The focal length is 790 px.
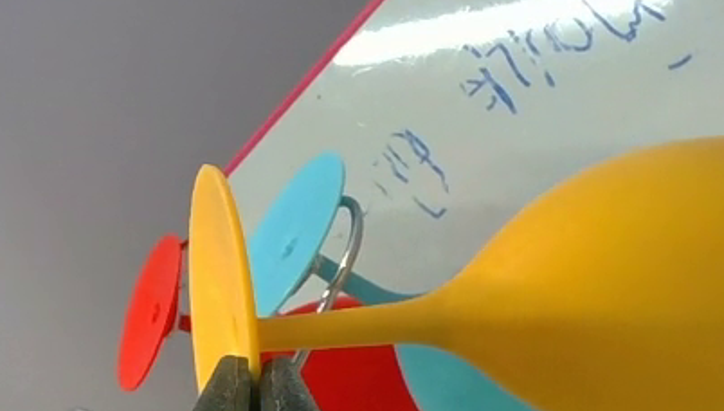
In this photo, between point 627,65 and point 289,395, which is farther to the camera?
point 627,65

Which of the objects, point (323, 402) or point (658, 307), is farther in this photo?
point (323, 402)

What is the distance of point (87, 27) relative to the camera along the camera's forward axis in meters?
0.687

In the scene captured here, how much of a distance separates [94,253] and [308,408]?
24.61 inches

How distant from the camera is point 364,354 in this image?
14.47 inches

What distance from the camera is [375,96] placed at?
537 millimetres

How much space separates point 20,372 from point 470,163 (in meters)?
0.430

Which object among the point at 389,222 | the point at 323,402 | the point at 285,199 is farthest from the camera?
the point at 389,222

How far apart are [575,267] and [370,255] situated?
388 mm

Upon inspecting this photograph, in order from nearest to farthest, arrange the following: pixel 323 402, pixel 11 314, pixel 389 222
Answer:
pixel 323 402, pixel 389 222, pixel 11 314

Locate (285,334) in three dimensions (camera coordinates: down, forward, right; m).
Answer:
(0.025, 0.151, -0.015)

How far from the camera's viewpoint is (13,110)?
65.3cm

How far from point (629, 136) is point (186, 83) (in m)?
0.414

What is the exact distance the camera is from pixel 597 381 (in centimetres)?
17.0

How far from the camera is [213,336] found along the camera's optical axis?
0.169 meters

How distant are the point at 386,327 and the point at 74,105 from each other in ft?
1.914

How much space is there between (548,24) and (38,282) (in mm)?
464

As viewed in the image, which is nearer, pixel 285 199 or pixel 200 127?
pixel 285 199

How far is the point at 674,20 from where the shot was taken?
46.4 centimetres

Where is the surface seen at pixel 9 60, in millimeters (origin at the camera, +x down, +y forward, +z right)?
(-125, 651, -301)

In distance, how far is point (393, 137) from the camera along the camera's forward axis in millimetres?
537

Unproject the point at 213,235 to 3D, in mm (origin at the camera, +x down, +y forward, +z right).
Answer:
(6, 167, -32)

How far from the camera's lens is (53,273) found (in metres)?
0.670
